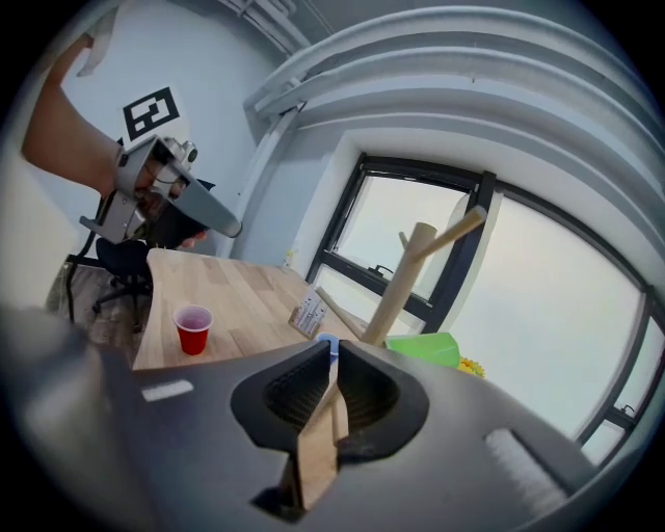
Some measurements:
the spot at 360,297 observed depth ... 42.3 inches
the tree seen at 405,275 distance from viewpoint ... 5.1 inches
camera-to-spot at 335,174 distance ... 40.4 inches
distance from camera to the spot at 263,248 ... 48.5 inches
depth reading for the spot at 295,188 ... 43.7 inches
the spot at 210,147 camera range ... 41.9 inches
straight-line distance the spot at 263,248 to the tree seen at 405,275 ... 50.8 inches
